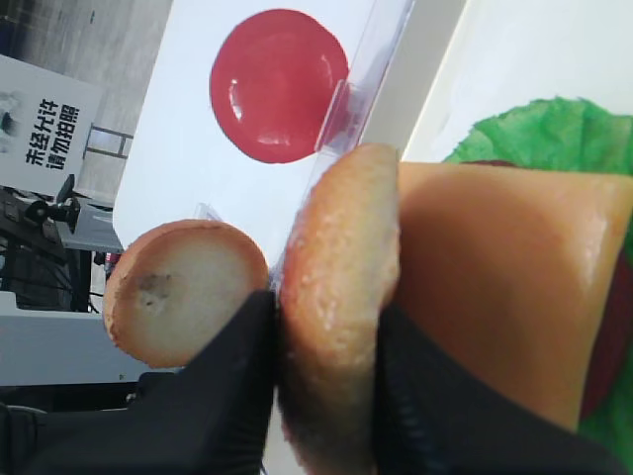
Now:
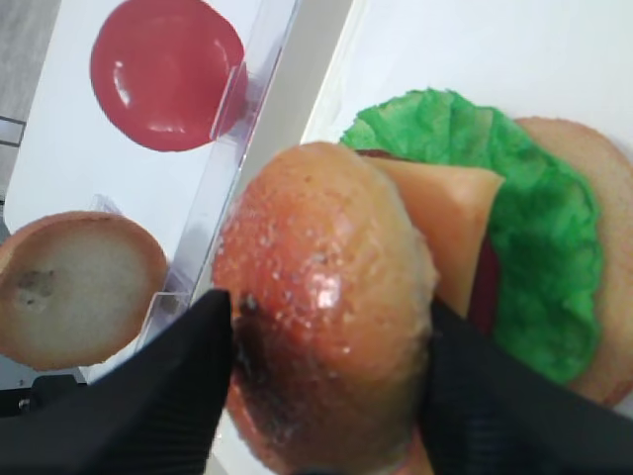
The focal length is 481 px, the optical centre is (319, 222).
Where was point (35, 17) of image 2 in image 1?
[133, 37]
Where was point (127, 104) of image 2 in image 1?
[239, 118]
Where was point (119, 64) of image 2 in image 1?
[234, 82]
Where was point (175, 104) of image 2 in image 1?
[282, 118]
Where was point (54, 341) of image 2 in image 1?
[168, 340]
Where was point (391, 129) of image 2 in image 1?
[511, 140]
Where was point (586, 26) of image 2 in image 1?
out of view
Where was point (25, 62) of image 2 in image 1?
[124, 80]
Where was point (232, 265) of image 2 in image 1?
moved
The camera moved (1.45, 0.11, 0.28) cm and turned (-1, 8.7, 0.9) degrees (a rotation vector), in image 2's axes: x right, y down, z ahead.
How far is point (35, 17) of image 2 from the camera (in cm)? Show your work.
In image 1: (133, 37)
Lens distortion: small
Corrected for the turn = (133, 37) rotated by (1, -8.7, -0.9) degrees = (38, 17)
Shift in x = 38 - 35 = 3 px, too small to triangulate
Estimated depth: about 285.4 cm
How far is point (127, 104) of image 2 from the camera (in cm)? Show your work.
In image 1: (239, 118)
Lens distortion: small
Corrected for the turn = (239, 118) rotated by (1, -8.7, -0.9) degrees = (159, 107)
Shift in x = 159 - 127 = 32 px
Pixels from centre = 159 - 319 = -160 px
Depth = (focal length * move right - pixels from centre * move ahead) / shift = (481 * 1.45 - (-160) * 0.28) / 32 = (697.45 - (-44.8)) / 32 = 742.25 / 32 = 23.2 cm
